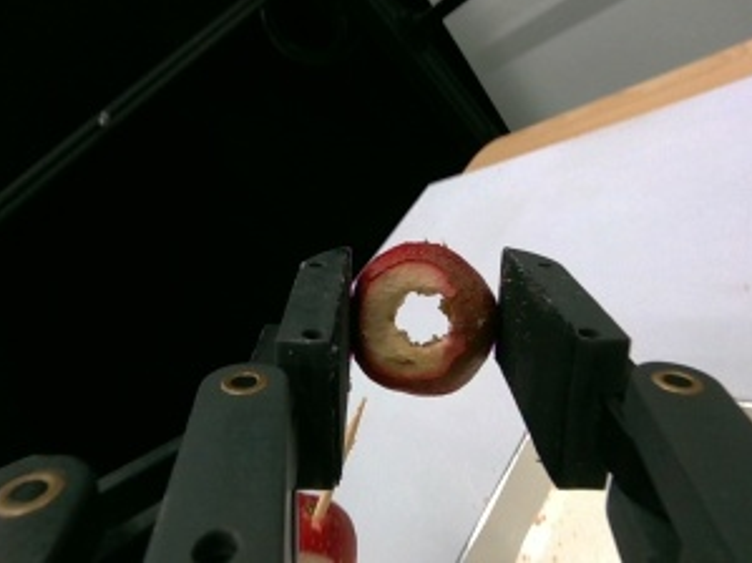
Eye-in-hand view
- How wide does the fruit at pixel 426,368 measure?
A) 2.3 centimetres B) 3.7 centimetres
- A
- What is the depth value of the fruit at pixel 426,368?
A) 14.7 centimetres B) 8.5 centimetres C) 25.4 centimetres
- B
